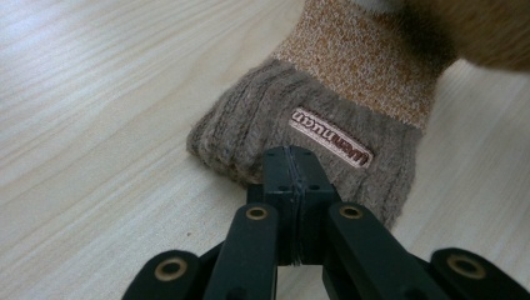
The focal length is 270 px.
I need the length of the small sewn label at (329, 136).
37mm.
